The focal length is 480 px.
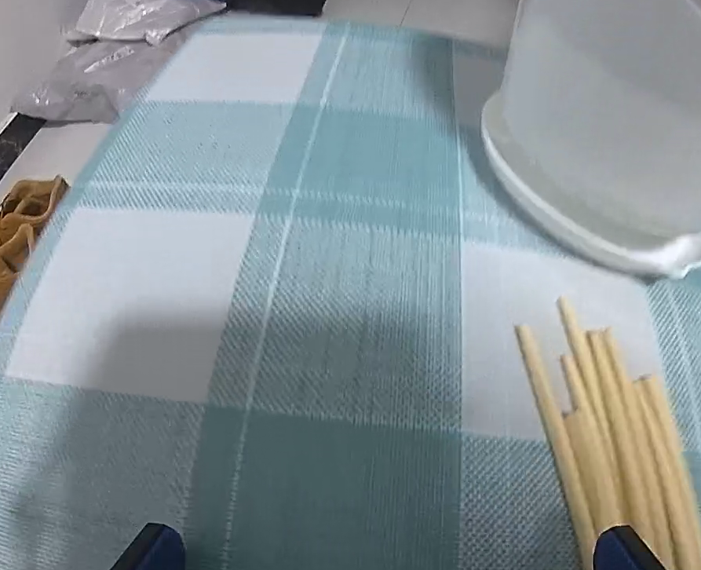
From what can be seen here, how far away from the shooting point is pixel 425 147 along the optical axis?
19.5 centimetres

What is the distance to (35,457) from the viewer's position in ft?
0.38

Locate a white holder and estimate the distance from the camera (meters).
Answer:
(662,89), 0.102 meters

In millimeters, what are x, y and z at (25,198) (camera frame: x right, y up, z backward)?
(-515, 170, -643)

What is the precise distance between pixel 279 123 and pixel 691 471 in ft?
0.67

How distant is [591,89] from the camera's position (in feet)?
0.39

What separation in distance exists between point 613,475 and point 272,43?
256 mm

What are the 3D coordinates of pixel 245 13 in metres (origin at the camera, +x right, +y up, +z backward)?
(-0.288, 0.750, -1.146)

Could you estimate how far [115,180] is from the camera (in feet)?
0.58

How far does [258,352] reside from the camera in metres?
0.14

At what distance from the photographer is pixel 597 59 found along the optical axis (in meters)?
0.11

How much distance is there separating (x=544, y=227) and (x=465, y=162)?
4.5 cm

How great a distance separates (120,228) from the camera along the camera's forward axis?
163mm

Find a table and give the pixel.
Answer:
[356,301]

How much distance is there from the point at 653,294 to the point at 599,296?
1.06 inches

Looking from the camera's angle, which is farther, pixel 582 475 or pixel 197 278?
pixel 197 278

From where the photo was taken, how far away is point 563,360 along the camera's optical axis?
140 millimetres

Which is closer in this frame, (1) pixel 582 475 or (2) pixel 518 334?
(1) pixel 582 475

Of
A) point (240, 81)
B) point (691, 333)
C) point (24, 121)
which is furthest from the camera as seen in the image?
point (24, 121)
